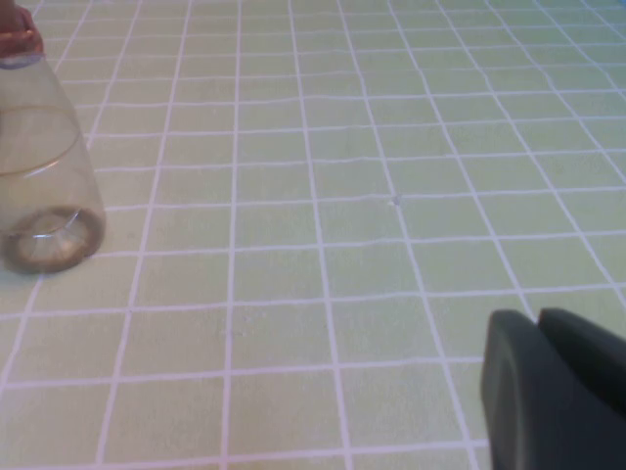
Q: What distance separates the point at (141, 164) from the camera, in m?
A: 0.386 metres
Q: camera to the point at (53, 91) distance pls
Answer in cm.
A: 27.3 centimetres
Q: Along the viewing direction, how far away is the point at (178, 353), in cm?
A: 27.6 centimetres
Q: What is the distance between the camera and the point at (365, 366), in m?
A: 0.271 metres
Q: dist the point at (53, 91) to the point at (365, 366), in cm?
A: 19.0 centimetres
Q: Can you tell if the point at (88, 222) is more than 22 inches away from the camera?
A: no
